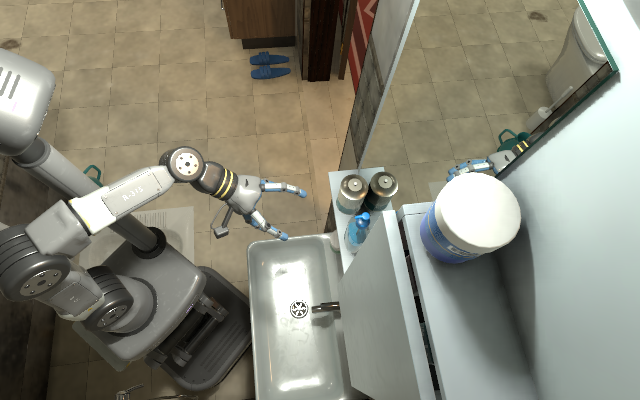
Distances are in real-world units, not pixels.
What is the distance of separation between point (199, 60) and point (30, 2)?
1.298 metres

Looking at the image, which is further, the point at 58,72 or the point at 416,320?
the point at 58,72

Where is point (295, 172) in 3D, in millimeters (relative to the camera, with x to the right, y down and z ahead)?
(-148, -166, 2320)

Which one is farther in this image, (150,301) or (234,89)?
(234,89)

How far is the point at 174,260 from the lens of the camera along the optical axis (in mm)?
1023

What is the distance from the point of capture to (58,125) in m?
2.343

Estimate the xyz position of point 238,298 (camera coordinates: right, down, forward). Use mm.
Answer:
(-381, 460, 1791)

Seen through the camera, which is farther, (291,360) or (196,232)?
(196,232)

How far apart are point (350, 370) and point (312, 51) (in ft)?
6.447

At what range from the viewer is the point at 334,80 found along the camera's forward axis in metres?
2.593

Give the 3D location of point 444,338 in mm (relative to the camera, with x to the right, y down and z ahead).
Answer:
(116, 129, 358)

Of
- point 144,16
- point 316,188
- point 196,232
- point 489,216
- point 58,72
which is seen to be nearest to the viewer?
point 489,216

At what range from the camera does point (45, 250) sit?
553mm

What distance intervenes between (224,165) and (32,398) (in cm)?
143.3

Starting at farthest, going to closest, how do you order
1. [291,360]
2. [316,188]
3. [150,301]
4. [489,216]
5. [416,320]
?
1. [316,188]
2. [291,360]
3. [150,301]
4. [416,320]
5. [489,216]

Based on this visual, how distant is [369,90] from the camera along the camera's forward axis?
86.5 centimetres

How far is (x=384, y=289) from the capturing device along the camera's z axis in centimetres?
44.9

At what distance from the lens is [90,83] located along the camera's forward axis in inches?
97.22

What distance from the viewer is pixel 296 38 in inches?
104.67

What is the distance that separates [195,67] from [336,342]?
6.941 ft

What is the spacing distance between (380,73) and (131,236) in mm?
669

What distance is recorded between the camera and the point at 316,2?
1.992 metres

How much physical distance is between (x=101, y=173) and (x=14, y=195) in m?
0.541
